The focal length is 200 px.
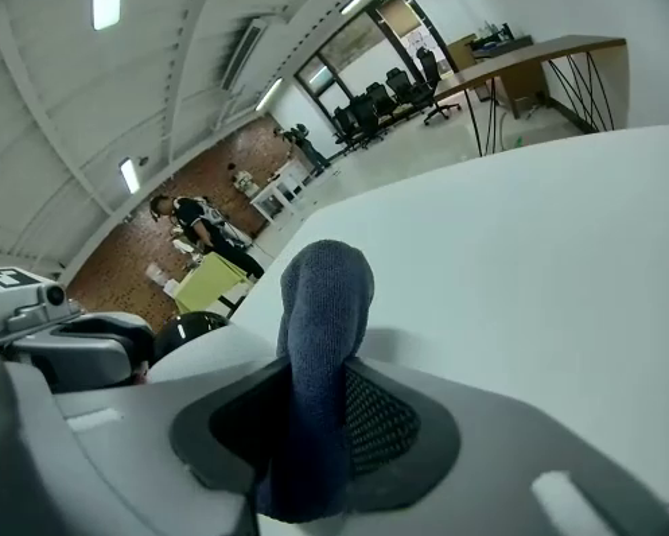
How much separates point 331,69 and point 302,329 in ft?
18.044

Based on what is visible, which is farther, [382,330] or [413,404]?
[382,330]

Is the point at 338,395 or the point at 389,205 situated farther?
the point at 389,205

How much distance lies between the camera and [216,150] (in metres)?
3.867

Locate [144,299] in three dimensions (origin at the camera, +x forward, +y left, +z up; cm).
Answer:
(303.1, 368.2, -67.0)

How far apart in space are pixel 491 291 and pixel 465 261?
35 millimetres

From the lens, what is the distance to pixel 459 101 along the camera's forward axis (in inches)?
96.10

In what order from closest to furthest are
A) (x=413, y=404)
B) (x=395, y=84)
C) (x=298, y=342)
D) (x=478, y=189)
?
(x=413, y=404) < (x=298, y=342) < (x=478, y=189) < (x=395, y=84)

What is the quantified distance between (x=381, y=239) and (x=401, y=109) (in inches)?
193.52

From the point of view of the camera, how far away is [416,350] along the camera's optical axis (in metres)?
0.121

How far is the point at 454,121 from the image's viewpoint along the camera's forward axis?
2.188 meters

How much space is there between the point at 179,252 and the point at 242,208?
172.5 cm

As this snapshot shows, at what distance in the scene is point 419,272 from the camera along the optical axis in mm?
165

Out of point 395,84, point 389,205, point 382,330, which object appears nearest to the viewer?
point 382,330

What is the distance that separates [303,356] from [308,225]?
365 mm

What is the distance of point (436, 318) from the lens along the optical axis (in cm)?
12.8

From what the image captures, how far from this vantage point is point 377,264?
0.208 metres

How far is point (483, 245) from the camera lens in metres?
0.139

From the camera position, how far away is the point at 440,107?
2.445 metres

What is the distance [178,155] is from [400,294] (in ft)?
17.226

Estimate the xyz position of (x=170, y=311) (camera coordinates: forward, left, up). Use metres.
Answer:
(3.358, 3.293, -0.928)

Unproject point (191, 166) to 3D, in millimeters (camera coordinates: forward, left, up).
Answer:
(3553, 3115, 2221)

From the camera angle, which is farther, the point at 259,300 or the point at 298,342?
the point at 259,300
